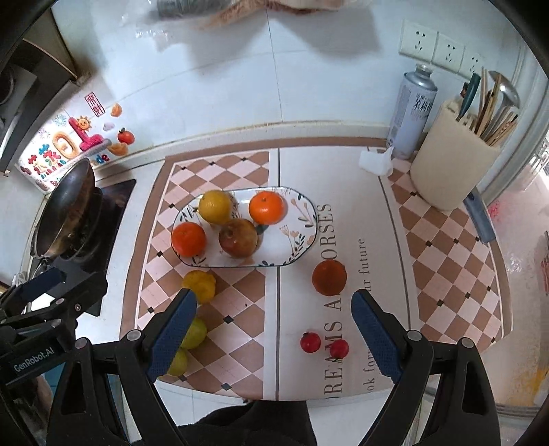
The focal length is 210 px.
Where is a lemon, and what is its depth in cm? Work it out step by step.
Pixel: (214, 206)
Opposite edges: (198, 204), (231, 209)
Apparent size = sqrt((231 - 198)^2 + (209 - 204)^2) = 33 px
Actual size ≈ 5.9 cm
Distance from the camera = focal length * actual size / apparent size = 210 * 5.9 / 33 = 37.5 cm
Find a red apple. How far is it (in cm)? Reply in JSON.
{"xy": [309, 342], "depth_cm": 27.3}
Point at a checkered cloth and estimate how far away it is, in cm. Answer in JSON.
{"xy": [448, 246], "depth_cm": 32.3}
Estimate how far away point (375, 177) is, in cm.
41.6
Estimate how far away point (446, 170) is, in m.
0.287
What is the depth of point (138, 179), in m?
0.517
